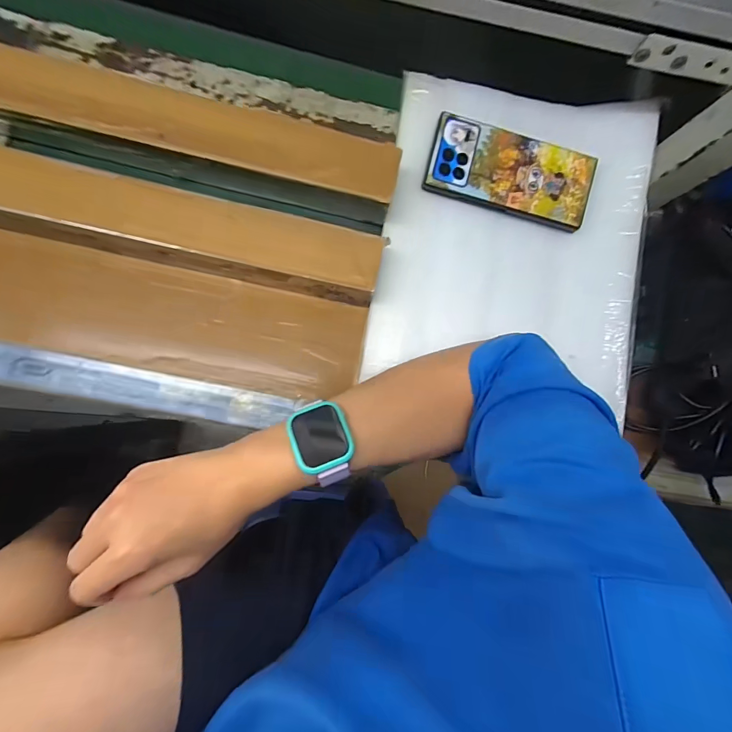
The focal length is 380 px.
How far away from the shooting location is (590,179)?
0.367 m

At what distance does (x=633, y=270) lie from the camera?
363mm

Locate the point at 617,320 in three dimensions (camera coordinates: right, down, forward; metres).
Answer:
(0.242, -0.043, 0.361)

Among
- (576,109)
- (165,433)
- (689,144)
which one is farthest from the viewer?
(165,433)

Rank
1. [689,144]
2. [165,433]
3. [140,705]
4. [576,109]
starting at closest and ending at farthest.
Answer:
[140,705] → [689,144] → [576,109] → [165,433]

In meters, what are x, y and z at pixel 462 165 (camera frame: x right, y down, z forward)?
(0.091, -0.191, 0.357)

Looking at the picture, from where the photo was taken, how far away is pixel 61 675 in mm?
275

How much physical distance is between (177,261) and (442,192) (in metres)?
0.258

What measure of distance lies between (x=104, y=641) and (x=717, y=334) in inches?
24.12

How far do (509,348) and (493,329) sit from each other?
0.089 meters

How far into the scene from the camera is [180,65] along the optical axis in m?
0.359

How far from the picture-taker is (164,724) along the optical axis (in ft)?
0.933

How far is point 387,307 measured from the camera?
0.360 meters

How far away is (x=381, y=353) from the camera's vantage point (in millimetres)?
351

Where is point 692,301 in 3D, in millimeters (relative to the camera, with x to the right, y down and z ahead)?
(333, -66, 382)

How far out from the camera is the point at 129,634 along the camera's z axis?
0.306 meters

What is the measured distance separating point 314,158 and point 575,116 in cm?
26.6

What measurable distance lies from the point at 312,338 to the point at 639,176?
0.349m

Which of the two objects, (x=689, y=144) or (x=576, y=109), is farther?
(x=576, y=109)

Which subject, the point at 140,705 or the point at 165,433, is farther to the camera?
the point at 165,433

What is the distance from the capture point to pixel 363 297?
13.24 inches

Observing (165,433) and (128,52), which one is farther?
(165,433)

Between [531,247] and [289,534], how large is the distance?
1.322 feet
